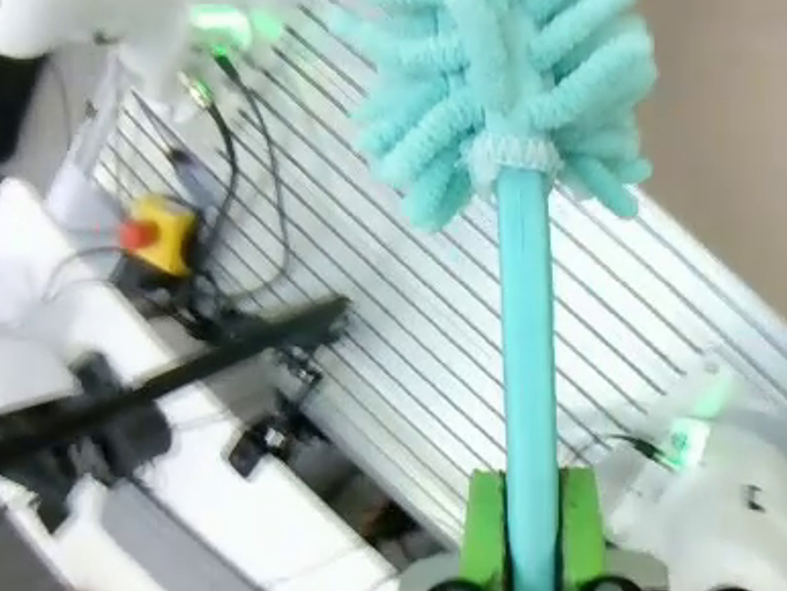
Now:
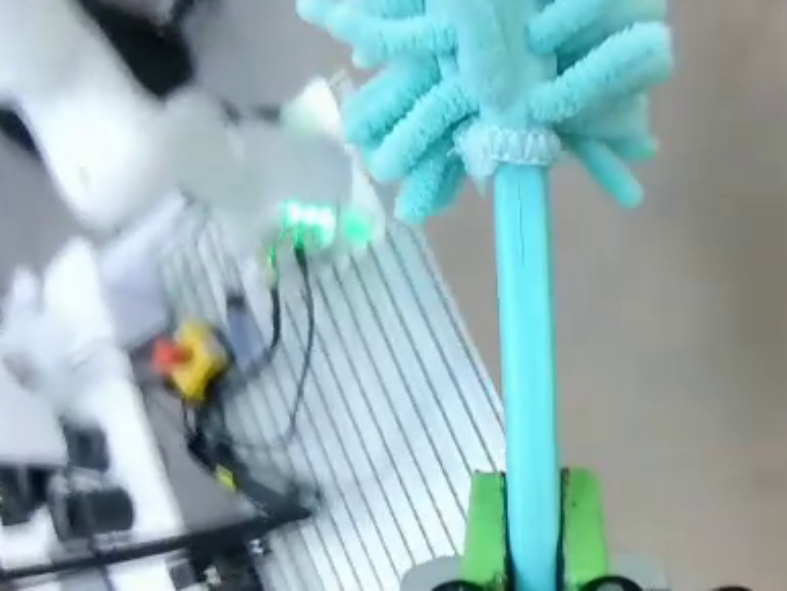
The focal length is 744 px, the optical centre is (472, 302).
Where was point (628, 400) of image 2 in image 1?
hidden
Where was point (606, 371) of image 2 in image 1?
hidden
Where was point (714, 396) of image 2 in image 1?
out of view
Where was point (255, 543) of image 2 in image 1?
[302, 392]
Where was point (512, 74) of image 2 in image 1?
moved
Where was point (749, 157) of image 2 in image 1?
out of view
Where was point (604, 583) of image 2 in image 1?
on the gripper
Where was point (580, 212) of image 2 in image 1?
out of view
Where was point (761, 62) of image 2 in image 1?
out of view
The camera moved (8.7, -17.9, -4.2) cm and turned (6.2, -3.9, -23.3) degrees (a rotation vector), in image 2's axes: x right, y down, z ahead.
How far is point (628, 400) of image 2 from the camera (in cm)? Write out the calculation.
Same point in image 1: hidden, so can't triangulate
Depth by eye ≈ 59.7 cm
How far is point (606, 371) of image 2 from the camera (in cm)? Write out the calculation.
Same point in image 1: hidden, so can't triangulate
Depth by eye ≈ 60.9 cm
